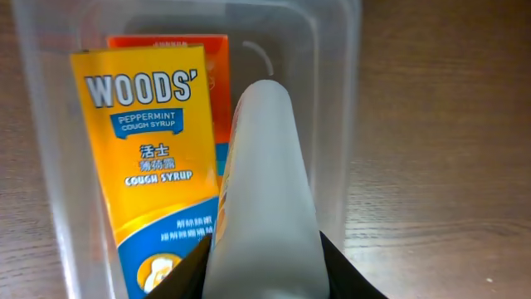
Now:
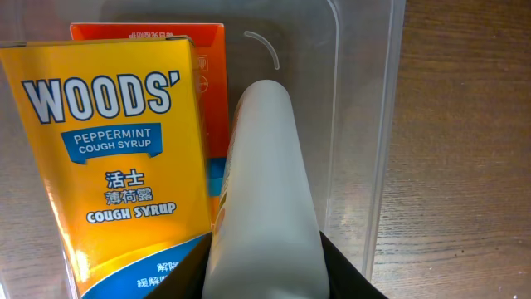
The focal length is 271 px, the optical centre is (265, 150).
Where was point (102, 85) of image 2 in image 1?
[141, 80]
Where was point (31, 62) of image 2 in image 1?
[92, 63]
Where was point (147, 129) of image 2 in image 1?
[172, 113]
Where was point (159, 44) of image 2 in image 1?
[183, 49]
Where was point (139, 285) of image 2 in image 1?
[162, 238]
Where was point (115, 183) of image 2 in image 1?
[147, 154]
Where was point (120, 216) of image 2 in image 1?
[150, 180]
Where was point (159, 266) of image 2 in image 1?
[178, 222]
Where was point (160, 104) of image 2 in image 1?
[182, 94]
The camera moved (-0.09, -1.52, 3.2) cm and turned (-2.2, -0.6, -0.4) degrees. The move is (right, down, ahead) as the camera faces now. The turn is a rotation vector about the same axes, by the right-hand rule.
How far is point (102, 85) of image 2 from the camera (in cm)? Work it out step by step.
Same point in image 1: (141, 80)
Lens distortion: small
With the camera's turn undone = (141, 80) rotated by (2.2, 0.6, 0.4) degrees = (144, 68)
Parallax in x = 144 - 102 = 42 px
Pixels from centre = 144 - 265 = -121 px
Depth = (focal length * move right - pixels from centre * move ahead) / parallax = (271 * (-0.09) - (-121) * 3.2) / 42 = (-24.39 - (-387.2)) / 42 = 362.81 / 42 = 8.6 cm
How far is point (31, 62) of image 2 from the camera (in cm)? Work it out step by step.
Same point in image 1: (92, 63)
Lens distortion: small
With the camera's turn undone = (92, 63) rotated by (2.2, 0.6, 0.4) degrees = (94, 51)
Parallax in x = 94 - 31 = 63 px
Pixels from centre = 94 - 265 = -171 px
Depth = (focal length * move right - pixels from centre * move ahead) / parallax = (271 * (-0.09) - (-171) * 3.2) / 63 = (-24.39 - (-547.2)) / 63 = 522.81 / 63 = 8.3 cm
